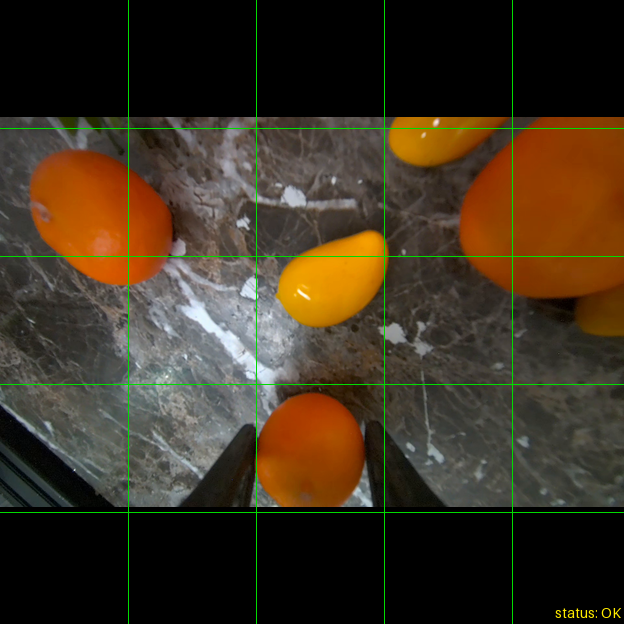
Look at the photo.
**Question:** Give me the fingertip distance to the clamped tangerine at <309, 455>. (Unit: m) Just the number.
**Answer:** 0.018

